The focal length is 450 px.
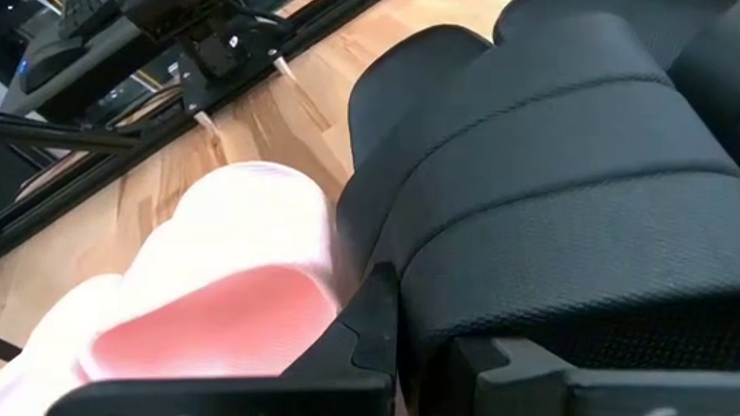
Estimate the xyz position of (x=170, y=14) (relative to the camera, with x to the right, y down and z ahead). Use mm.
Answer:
(-200, -194, 442)

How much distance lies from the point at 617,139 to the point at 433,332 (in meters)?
0.048

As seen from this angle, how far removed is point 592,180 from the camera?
0.077 meters

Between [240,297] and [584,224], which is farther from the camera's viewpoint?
[240,297]

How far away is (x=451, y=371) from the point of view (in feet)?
0.229

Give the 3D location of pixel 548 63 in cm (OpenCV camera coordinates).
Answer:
(3.7, -3.0, 9.2)

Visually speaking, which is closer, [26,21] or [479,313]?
[479,313]

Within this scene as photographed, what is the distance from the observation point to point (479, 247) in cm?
7.9

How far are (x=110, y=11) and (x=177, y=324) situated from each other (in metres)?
0.868

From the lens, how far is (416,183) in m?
0.095

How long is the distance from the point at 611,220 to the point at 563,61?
0.037 m

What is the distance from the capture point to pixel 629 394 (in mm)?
35

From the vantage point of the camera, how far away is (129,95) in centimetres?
72.1

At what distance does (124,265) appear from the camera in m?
0.388

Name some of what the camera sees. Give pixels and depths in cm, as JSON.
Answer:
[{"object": "strap", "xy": [415, 257], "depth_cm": 8.8}]

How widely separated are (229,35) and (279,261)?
0.421 m

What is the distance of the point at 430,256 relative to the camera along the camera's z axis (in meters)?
0.085
